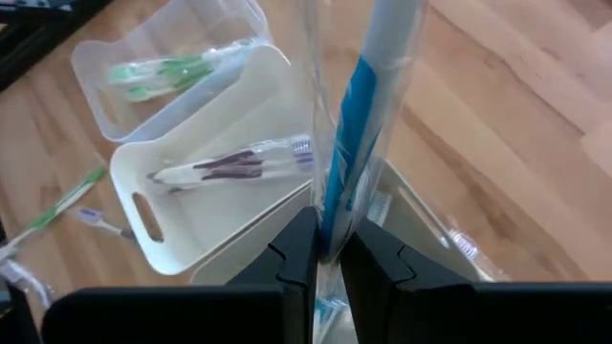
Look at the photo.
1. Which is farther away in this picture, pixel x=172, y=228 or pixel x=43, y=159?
pixel x=43, y=159
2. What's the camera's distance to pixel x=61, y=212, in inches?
15.4
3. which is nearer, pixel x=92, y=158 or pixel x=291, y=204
pixel x=291, y=204
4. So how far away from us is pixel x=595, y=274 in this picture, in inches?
10.1
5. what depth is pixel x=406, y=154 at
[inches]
12.3
